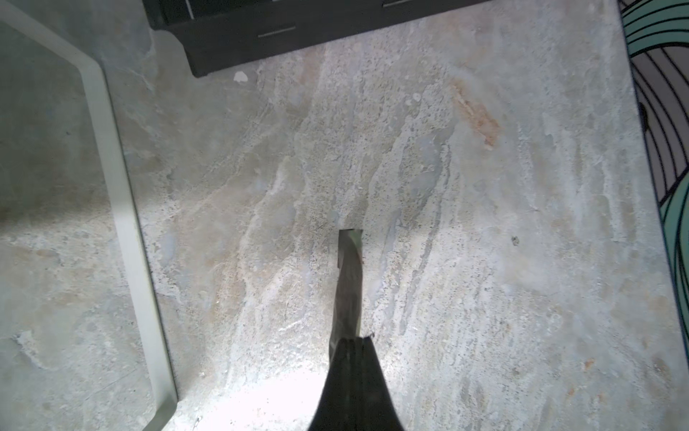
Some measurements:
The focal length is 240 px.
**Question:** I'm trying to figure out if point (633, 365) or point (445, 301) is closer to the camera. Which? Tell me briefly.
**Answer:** point (445, 301)

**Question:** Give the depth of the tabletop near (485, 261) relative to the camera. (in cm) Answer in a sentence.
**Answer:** It's about 18.4 cm away.

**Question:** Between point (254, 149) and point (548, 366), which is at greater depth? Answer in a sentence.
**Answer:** Point (548, 366) is further.

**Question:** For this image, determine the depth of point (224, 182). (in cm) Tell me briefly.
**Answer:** Roughly 15.5 cm from the viewpoint.

